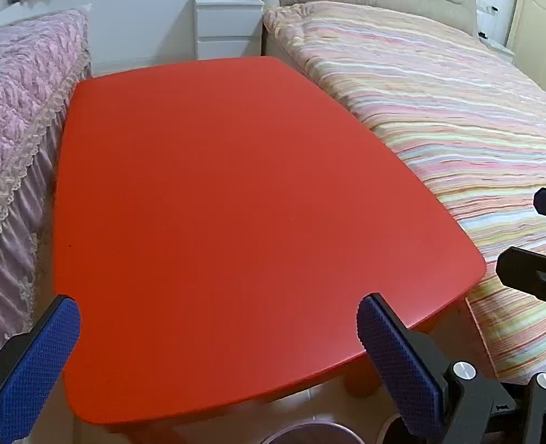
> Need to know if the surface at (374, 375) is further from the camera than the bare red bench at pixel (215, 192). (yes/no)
Yes.
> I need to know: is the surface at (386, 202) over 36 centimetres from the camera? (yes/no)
Yes.
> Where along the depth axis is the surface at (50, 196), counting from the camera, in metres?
0.475 metres.
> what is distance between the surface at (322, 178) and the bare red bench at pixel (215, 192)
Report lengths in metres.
0.154 metres.
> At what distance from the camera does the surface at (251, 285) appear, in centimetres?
34.2 centimetres.
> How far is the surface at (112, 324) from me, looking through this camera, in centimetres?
28.6 centimetres.
